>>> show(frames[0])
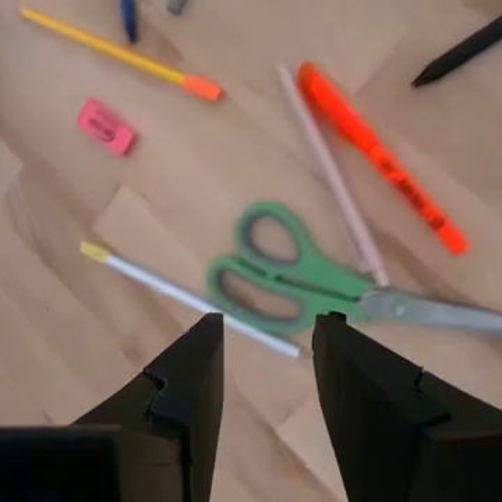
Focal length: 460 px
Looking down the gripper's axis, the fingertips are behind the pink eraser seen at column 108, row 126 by 228 mm.
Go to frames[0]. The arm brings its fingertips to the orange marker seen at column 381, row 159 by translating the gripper 73 mm right, 17 mm up and 158 mm forward.
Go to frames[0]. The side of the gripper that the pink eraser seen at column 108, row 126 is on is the left.
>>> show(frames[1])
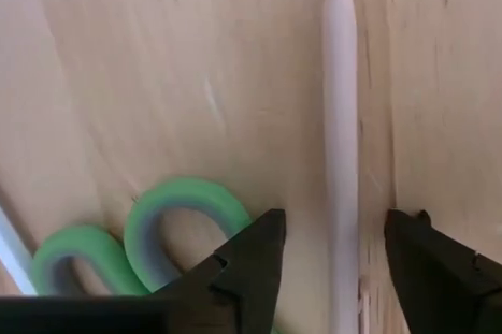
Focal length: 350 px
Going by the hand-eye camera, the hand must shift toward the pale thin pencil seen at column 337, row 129 up.
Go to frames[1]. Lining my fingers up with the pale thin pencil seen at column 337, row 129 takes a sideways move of 2 mm left.
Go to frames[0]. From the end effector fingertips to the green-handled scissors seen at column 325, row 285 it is 164 mm.
